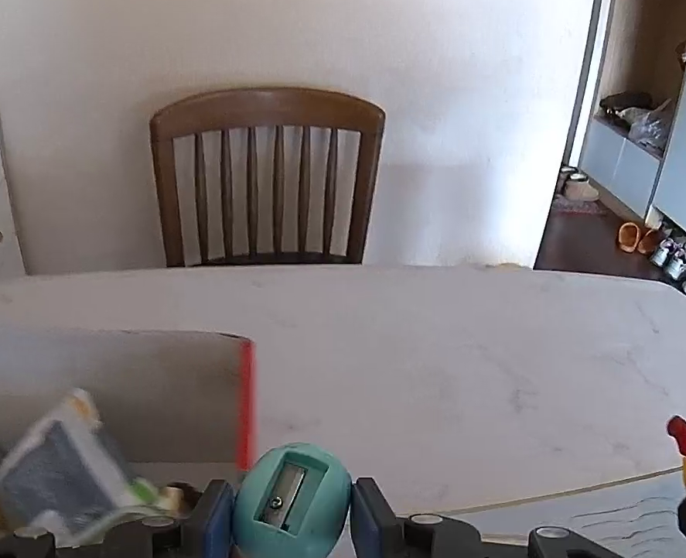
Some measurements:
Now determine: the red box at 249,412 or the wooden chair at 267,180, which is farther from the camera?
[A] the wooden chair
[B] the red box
A
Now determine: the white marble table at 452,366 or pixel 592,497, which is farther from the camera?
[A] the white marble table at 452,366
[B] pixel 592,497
A
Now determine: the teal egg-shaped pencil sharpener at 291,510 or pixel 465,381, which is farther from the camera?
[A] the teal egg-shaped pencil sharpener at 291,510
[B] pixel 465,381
B
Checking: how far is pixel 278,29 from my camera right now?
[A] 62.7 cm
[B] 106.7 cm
B
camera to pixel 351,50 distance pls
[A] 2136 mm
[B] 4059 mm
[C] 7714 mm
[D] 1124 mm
D
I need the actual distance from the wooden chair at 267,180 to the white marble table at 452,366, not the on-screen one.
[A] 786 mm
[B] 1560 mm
A
